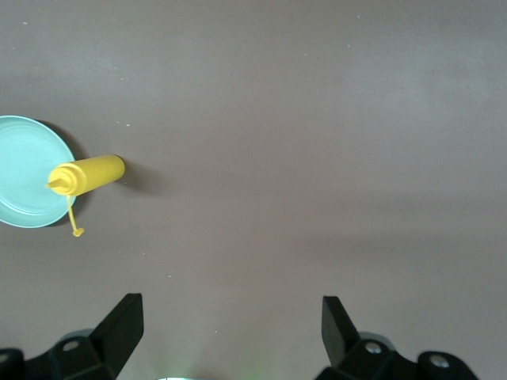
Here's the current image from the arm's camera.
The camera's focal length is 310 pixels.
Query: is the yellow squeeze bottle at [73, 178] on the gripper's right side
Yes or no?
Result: No
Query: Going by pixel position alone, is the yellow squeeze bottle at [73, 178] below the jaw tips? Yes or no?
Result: No
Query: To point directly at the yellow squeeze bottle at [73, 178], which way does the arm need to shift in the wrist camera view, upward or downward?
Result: Up
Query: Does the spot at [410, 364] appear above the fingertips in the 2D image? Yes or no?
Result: No
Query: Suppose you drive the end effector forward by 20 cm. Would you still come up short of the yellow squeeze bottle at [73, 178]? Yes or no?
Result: Yes
